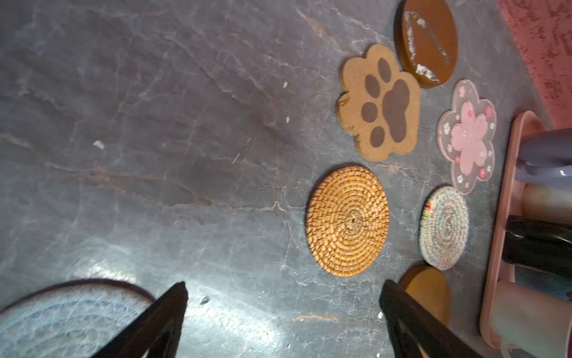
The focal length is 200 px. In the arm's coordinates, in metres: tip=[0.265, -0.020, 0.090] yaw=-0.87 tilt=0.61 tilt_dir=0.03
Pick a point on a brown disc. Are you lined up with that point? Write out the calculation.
Brown disc: at (348, 210)
Going straight down, the gripper lands at: (242, 243)
Error right in the picture ≈ 0.108 m
Error up in the picture ≈ 0.020 m
Picture right, in the arm's axes = (cos(yaw), sin(yaw)) = (cos(-0.87), sin(-0.87)) = (0.645, -0.764)
Picture up, in the arm's axes = (-sin(yaw), cos(yaw)) = (0.764, 0.645)
Move = error right · picture right + error up · picture up = 0.108 · (0.645, -0.764) + 0.020 · (0.764, 0.645) = (0.085, -0.070) m
Goal = tip + move = (0.265, -0.020) + (0.085, -0.070) = (0.350, -0.090) m
Distance to move = √(0.085² + (-0.070)²) = 0.110 m
Lined up (within 0.02 m)? 0.110 ≥ 0.02, so no
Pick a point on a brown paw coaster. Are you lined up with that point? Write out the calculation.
Brown paw coaster: at (378, 106)
Going straight down, the gripper lands at: (242, 243)
Error right in the picture ≈ 0.147 m
Error up in the picture ≈ 0.123 m
Picture right, in the arm's axes = (cos(yaw), sin(yaw)) = (cos(-0.87), sin(-0.87)) = (0.645, -0.764)
Picture up, in the arm's axes = (-sin(yaw), cos(yaw)) = (0.764, 0.645)
Move = error right · picture right + error up · picture up = 0.147 · (0.645, -0.764) + 0.123 · (0.764, 0.645) = (0.189, -0.033) m
Goal = tip + move = (0.265, -0.020) + (0.189, -0.033) = (0.454, -0.053) m
Distance to move = √(0.189² + (-0.033)²) = 0.192 m
Lined up (within 0.02 m)? 0.192 ≥ 0.02, so no
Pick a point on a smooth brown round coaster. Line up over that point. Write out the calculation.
Smooth brown round coaster: at (426, 30)
Going straight down, the gripper lands at: (242, 243)
Error right in the picture ≈ 0.217 m
Error up in the picture ≈ 0.216 m
Picture right, in the arm's axes = (cos(yaw), sin(yaw)) = (cos(-0.87), sin(-0.87)) = (0.645, -0.764)
Picture up, in the arm's axes = (-sin(yaw), cos(yaw)) = (0.764, 0.645)
Move = error right · picture right + error up · picture up = 0.217 · (0.645, -0.764) + 0.216 · (0.764, 0.645) = (0.305, -0.026) m
Goal = tip + move = (0.265, -0.020) + (0.305, -0.026) = (0.570, -0.046) m
Distance to move = √(0.305² + (-0.026)²) = 0.306 m
Already lined up (within 0.02 m)? 0.306 ≥ 0.02, so no
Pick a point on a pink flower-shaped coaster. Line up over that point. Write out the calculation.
Pink flower-shaped coaster: at (467, 124)
Going straight down, the gripper lands at: (242, 243)
Error right in the picture ≈ 0.332 m
Error up in the picture ≈ 0.124 m
Picture right, in the arm's axes = (cos(yaw), sin(yaw)) = (cos(-0.87), sin(-0.87)) = (0.645, -0.764)
Picture up, in the arm's axes = (-sin(yaw), cos(yaw)) = (0.764, 0.645)
Move = error right · picture right + error up · picture up = 0.332 · (0.645, -0.764) + 0.124 · (0.764, 0.645) = (0.309, -0.174) m
Goal = tip + move = (0.265, -0.020) + (0.309, -0.174) = (0.574, -0.194) m
Distance to move = √(0.309² + (-0.174)²) = 0.355 m
Already lined up (within 0.02 m)? 0.355 ≥ 0.02, so no
